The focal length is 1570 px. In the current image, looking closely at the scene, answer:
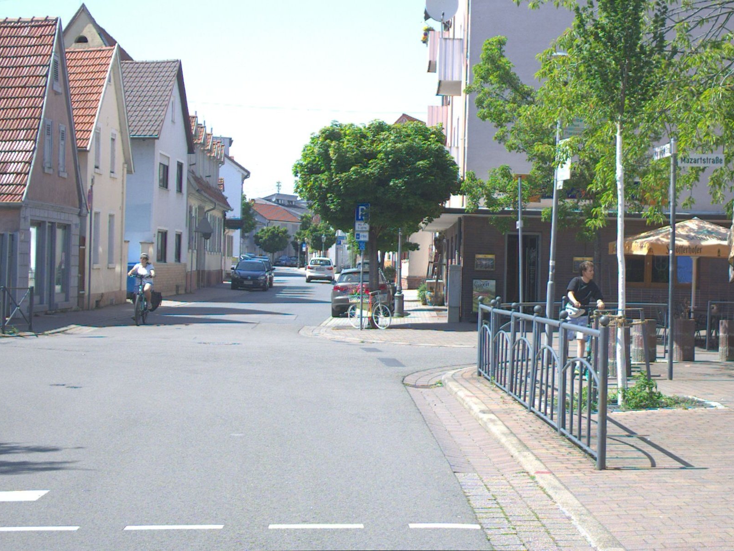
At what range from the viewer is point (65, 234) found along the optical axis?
4138 cm

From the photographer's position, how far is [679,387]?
58.7 ft

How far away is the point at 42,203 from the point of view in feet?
124

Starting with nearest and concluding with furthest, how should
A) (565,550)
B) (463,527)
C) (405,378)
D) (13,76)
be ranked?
(565,550) < (463,527) < (405,378) < (13,76)

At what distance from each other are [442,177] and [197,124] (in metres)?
28.7

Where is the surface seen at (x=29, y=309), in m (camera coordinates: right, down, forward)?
(-8.00, 0.80, 37.42)

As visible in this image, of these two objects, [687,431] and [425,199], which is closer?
[687,431]

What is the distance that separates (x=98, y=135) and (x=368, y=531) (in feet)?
123

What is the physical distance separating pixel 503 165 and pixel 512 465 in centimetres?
2910

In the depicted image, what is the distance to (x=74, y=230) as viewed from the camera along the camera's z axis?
4171cm

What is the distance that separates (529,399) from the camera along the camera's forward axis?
54.2 ft

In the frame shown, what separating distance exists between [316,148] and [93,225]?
8221 millimetres

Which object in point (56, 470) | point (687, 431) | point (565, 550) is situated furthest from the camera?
point (687, 431)

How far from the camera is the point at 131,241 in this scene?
50.0 meters

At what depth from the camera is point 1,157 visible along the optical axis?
3857 centimetres

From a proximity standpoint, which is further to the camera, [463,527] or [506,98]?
[506,98]

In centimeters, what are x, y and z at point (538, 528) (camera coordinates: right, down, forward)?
(94, 137, 857)

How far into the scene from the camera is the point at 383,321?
127 feet

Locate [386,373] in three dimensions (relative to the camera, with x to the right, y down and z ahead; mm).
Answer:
(263, 1355, 21851)

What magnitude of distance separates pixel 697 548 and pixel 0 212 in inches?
1255

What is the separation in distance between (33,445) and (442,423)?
3.89m

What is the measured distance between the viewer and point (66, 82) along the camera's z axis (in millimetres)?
40408

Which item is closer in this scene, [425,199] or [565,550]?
[565,550]
